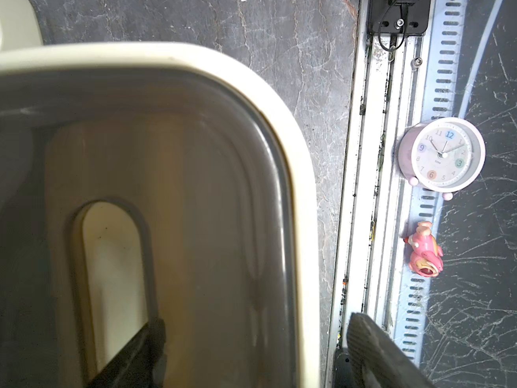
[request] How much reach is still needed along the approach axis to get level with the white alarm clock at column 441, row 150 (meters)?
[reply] Close to 0.246 meters.
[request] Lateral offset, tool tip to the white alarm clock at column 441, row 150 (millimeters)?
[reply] Looks like 227 millimeters to the right.
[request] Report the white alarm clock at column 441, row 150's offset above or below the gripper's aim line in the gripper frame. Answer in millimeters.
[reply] It's 28 millimeters down in the gripper's frame.
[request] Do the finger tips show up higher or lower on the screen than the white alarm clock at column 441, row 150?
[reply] The finger tips are lower in the picture.
